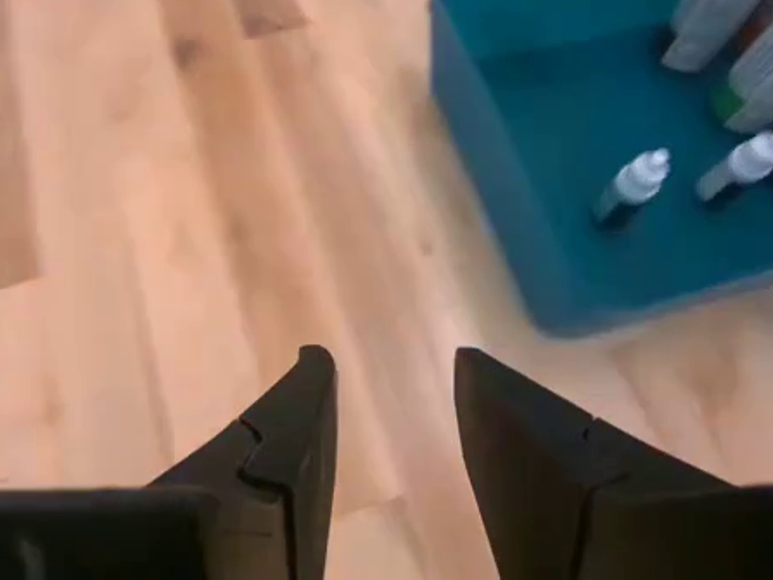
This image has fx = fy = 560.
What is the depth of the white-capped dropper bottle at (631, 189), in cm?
26.9
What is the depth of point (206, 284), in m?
0.268
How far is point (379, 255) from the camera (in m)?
0.274
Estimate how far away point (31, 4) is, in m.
0.342
